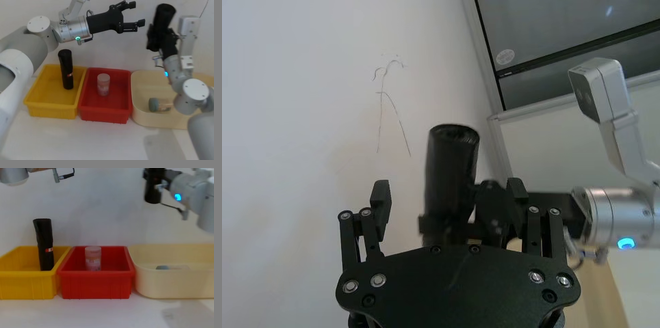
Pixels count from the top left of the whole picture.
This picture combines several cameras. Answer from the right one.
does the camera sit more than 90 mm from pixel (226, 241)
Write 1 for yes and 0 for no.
1
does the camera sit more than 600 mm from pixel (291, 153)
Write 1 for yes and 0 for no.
0
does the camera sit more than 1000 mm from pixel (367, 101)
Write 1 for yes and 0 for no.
0
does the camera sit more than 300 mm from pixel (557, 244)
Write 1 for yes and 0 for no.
0
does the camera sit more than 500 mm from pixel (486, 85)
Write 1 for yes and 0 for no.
1
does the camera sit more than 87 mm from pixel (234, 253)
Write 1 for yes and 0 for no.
1
